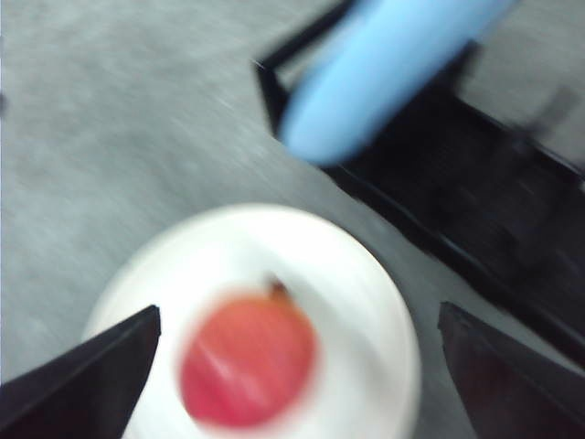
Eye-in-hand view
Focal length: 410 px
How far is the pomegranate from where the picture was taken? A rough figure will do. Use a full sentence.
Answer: From the lens, the pomegranate is about 228mm away.
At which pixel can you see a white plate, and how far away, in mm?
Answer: (x=356, y=274), 267mm
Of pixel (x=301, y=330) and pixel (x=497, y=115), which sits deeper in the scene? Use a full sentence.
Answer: Of pixel (x=301, y=330) and pixel (x=497, y=115), the one sitting further away is pixel (x=497, y=115).
